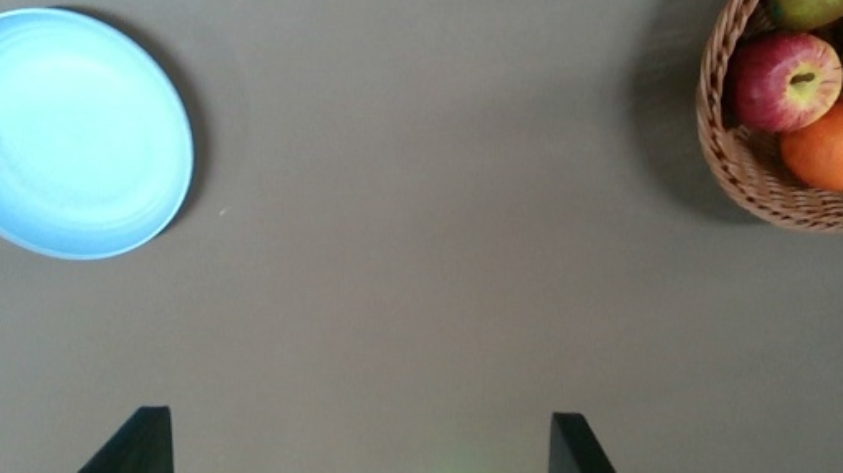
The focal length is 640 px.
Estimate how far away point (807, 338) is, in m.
0.601
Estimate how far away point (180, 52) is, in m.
0.489
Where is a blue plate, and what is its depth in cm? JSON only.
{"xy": [57, 133], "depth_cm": 50.5}
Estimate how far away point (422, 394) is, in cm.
61.6
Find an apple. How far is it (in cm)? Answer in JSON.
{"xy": [785, 81], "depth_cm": 43.6}
